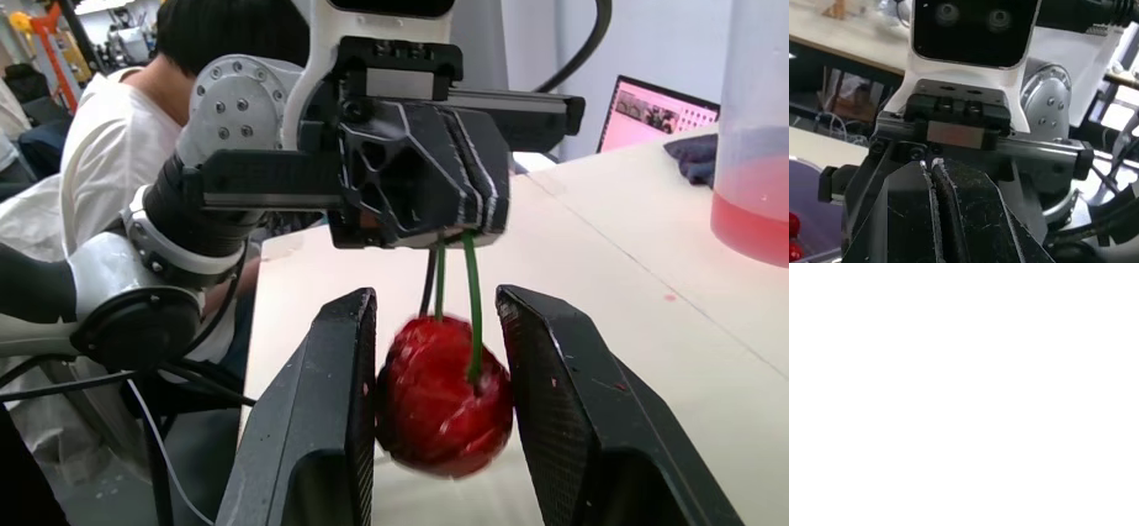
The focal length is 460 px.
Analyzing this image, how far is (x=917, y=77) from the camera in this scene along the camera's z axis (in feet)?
0.557

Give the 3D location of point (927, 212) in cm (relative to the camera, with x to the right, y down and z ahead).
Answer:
(-0.6, 1.3, 7.1)

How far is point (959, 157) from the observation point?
16.2cm

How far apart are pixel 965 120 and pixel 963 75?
0.019 m

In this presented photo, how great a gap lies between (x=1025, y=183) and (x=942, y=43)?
5.7 centimetres

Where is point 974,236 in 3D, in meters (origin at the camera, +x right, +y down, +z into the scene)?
(0.001, 0.015, 0.067)

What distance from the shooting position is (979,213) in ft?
0.234

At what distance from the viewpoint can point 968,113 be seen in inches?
6.15

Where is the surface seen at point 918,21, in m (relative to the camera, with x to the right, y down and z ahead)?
(-0.016, -0.038, 0.156)

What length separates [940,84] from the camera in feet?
0.546

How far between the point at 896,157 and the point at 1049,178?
5.4 cm

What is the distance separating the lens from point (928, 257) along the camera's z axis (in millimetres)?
63

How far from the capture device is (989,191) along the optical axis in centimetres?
7.6

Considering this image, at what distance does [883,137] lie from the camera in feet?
0.523

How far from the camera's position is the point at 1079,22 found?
16.5 centimetres
